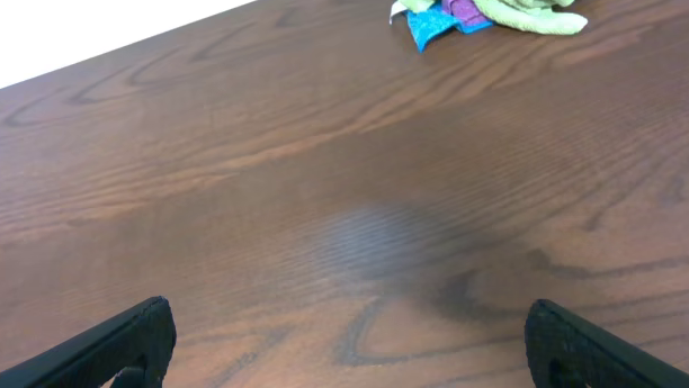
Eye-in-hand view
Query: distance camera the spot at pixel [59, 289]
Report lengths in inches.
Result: 14.5 in
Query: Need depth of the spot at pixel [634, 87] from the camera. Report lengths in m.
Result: 0.362 m
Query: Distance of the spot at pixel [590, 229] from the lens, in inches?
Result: 11.7 in
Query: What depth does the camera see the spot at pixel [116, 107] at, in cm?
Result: 51.3 cm
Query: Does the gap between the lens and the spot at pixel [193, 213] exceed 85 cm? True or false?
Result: false
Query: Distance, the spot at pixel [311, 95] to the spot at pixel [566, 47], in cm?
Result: 29.8 cm
